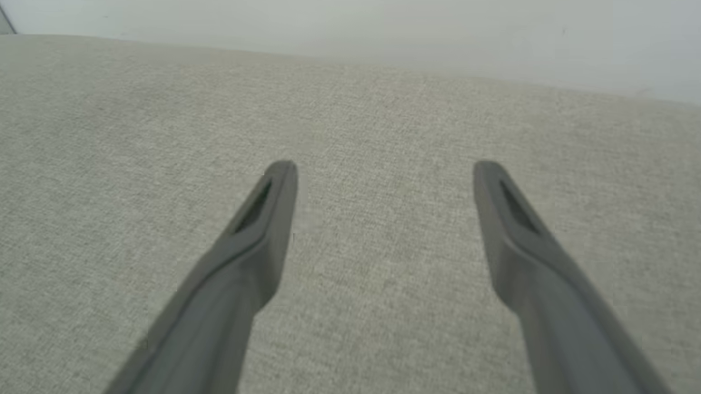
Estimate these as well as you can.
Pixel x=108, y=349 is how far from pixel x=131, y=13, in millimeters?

Roughly 652 mm in a straight line.

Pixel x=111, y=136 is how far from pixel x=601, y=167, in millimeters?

Roughly 288 mm in a straight line.

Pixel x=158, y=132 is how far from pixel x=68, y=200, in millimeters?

Roughly 65 mm in a straight line.

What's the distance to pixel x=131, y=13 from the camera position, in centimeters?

67.1 cm, roughly.

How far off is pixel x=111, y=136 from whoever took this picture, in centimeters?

The depth is 28.2 cm.

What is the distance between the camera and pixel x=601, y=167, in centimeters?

The camera is 22.1 cm from pixel x=601, y=167.

